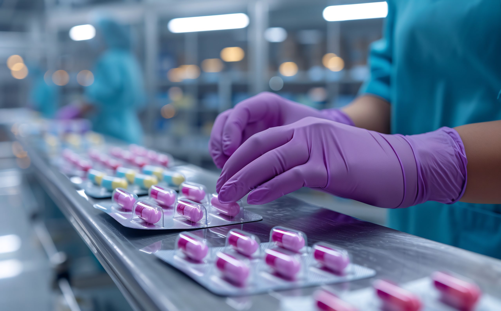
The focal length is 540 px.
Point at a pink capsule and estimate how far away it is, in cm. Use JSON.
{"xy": [456, 291], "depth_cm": 27.4}
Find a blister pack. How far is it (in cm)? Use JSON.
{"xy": [259, 263], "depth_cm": 32.8}
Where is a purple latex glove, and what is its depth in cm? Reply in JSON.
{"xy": [346, 165], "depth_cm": 39.6}
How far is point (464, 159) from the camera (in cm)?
41.7
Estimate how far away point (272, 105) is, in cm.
54.5
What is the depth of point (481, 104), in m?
0.508
